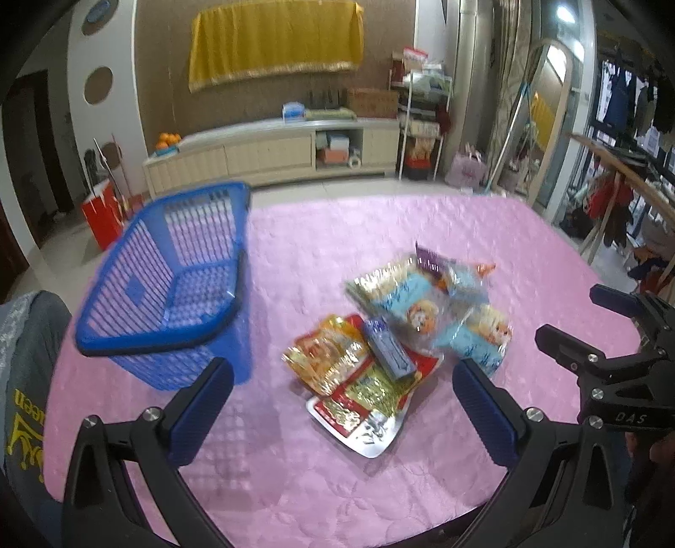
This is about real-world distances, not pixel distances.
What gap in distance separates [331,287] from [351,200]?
0.834 ft

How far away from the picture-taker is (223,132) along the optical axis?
122.0cm

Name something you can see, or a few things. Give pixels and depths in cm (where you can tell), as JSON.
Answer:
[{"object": "small blue box", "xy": [389, 351], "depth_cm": 24.7}, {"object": "rack", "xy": [608, 206]}, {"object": "blue basket", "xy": [169, 290], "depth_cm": 32.2}]

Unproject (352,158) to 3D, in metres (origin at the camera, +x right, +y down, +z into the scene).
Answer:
(0.065, -0.794, 1.511)

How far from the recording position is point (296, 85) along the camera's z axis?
1326mm

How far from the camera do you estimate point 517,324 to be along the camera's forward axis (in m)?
0.298

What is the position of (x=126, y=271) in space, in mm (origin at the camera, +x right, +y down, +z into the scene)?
(-253, -14, 226)

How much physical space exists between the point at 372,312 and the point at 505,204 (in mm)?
540

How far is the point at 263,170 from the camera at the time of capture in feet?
4.602

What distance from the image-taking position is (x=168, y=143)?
113.9cm

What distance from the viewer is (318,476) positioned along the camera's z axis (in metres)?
0.177

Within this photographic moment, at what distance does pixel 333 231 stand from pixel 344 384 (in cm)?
27.5

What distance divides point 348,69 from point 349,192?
886 mm

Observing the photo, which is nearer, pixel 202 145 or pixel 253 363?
pixel 253 363

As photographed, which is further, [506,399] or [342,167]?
[342,167]

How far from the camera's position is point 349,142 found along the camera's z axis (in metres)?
1.501

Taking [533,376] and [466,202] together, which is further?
[466,202]

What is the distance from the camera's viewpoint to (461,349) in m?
0.234
